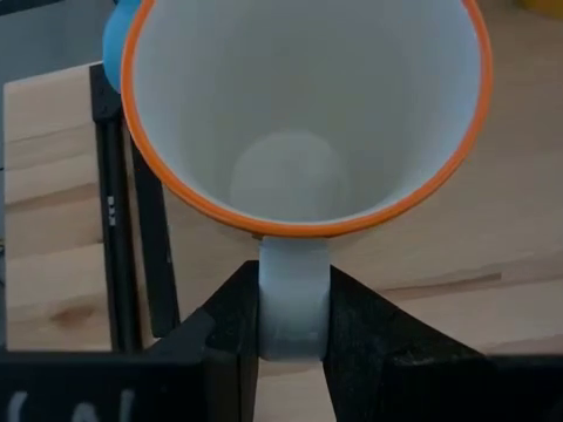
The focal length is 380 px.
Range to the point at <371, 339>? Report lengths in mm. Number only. 65
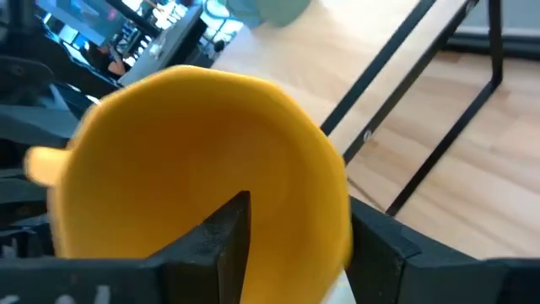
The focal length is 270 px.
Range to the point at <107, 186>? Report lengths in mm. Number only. 92
